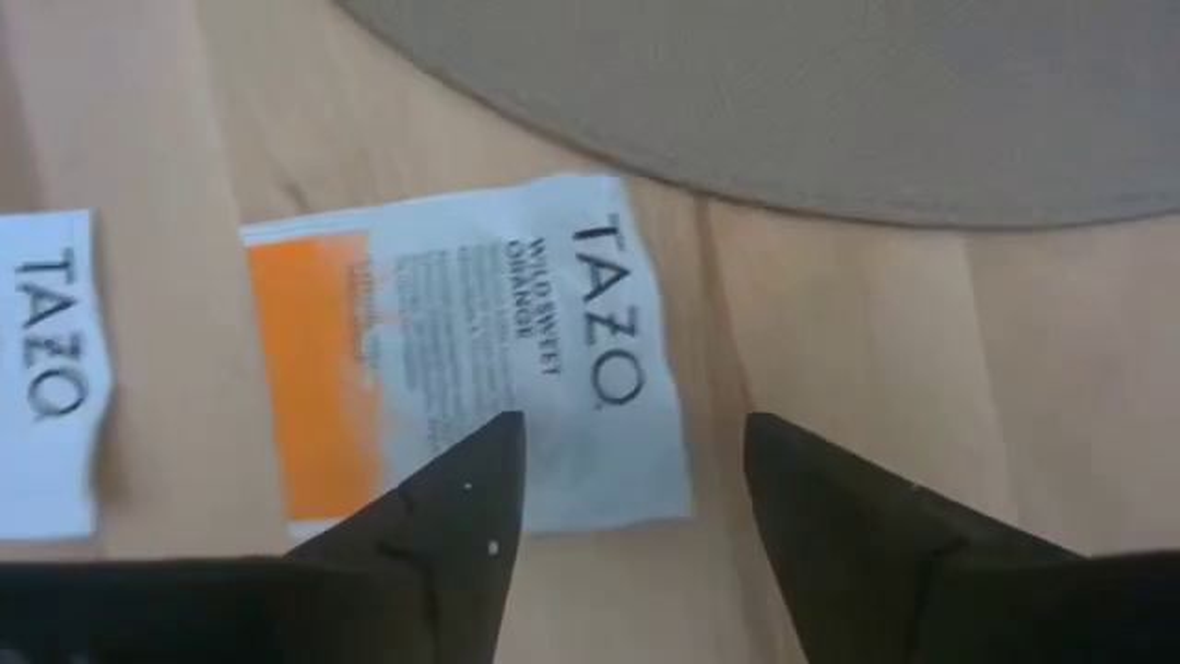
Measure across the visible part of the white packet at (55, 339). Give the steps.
Actual span ≈ 6.8 cm
Endpoints: (55, 213), (55, 537)
Span in pixels = 537 - 213 = 324 px
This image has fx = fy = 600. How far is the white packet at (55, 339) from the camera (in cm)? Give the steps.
Depth = focal length · actual span / span in pixels = 600 · 6.8 / 324 = 12.6 cm
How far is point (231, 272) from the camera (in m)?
0.122
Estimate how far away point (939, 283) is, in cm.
11.3
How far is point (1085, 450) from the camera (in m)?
0.112
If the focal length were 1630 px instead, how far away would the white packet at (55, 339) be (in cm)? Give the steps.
Depth = focal length · actual span / span in pixels = 1630 · 6.8 / 324 = 34.2 cm
